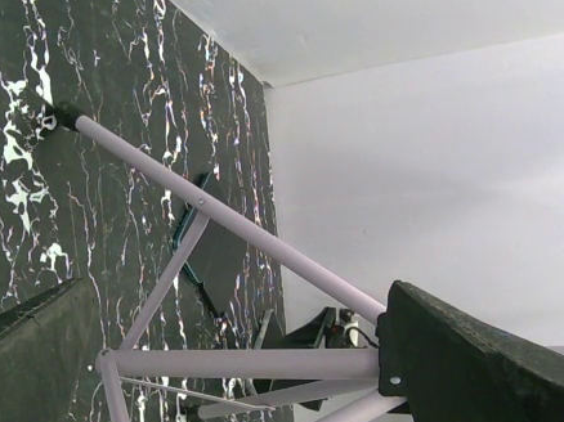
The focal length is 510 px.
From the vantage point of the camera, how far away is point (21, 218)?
13.99 inches

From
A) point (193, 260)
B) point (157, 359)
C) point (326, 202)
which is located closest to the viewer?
point (157, 359)

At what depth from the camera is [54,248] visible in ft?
1.26

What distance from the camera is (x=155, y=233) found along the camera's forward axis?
0.53 m

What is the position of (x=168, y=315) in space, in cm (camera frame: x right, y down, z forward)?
(-12.3, 11.3, 53.4)

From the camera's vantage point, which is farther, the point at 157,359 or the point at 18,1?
the point at 18,1

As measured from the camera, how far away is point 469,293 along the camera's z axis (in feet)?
2.75

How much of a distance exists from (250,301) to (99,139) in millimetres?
440

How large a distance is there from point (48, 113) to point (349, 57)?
0.60 m

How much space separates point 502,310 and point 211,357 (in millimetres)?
626

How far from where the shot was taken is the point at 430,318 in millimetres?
120

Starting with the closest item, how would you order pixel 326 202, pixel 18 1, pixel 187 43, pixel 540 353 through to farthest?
pixel 540 353, pixel 18 1, pixel 187 43, pixel 326 202

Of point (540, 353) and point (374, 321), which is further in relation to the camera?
point (374, 321)

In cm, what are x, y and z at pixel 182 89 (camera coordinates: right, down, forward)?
(-12.6, -15.2, 63.1)

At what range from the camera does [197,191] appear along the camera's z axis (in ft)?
1.16

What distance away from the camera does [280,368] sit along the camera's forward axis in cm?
32.2

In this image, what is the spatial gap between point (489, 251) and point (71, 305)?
810 mm

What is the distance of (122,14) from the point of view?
521 millimetres

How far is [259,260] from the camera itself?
0.82 meters

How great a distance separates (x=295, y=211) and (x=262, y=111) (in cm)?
19.5

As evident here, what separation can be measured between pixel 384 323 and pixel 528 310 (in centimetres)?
60.6

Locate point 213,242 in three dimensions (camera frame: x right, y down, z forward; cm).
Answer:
(-8.9, 4.1, 64.7)

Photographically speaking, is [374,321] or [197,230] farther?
[197,230]
